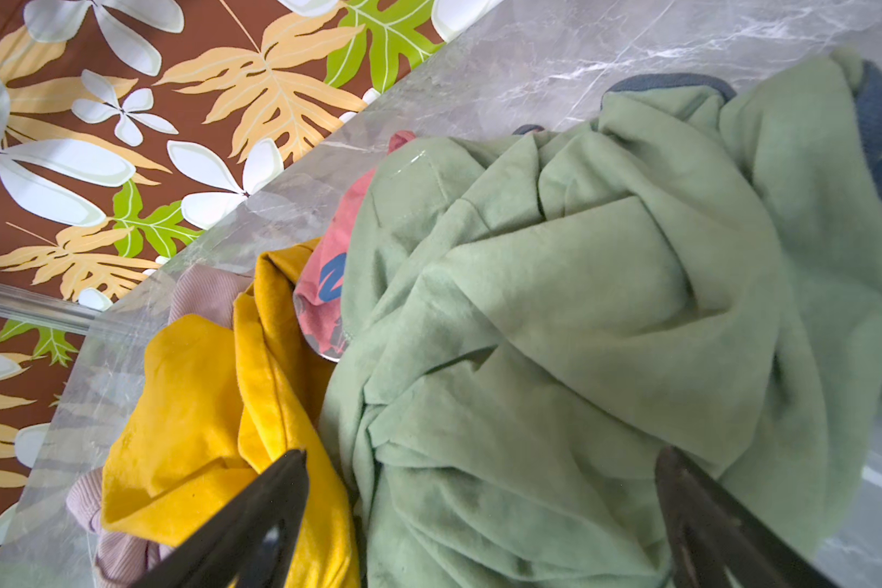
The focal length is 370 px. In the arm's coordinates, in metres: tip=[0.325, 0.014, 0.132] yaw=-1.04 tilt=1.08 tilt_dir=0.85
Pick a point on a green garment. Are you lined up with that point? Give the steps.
Green garment: at (578, 304)
Going straight down, the gripper lands at: (531, 474)
Gap right in the picture ≈ 0.026 m
Gap up in the picture ≈ 0.048 m
Picture right, in the arm's axes = (cos(yaw), sin(yaw)) = (cos(-1.04), sin(-1.04)) = (0.506, -0.862)
Picture up, in the arm's axes = (-sin(yaw), cos(yaw)) = (0.862, 0.506)
Move = gap right * picture right + gap up * picture up = 0.026 * (0.506, -0.862) + 0.048 * (0.862, 0.506) = (0.055, 0.002) m
Target = tip + move = (0.325, 0.014) + (0.055, 0.002) = (0.380, 0.016) m
Length of the move = sqrt(0.055^2 + 0.002^2) = 0.055 m
Lined up (within 0.02 m)? 0.055 >= 0.02, so no
